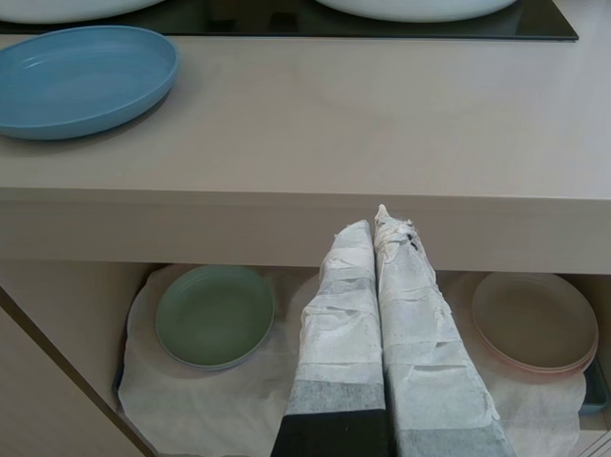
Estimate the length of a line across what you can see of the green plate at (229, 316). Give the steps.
Real size ≈ 19.3 cm
Edge pixels: (156, 313), (273, 319)
Apparent size = √((273 − 156)² + (319 − 313)²) = 117 px
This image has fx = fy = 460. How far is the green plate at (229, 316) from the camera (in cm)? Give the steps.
Depth = focal length × real size / apparent size = 460 × 19.3 / 117 = 75.9 cm
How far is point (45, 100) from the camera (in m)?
0.414
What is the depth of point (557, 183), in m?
0.338
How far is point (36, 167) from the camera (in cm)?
35.2
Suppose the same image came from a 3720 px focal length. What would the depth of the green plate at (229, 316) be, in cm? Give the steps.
Depth = focal length × real size / apparent size = 3720 × 19.3 / 117 = 613.6 cm
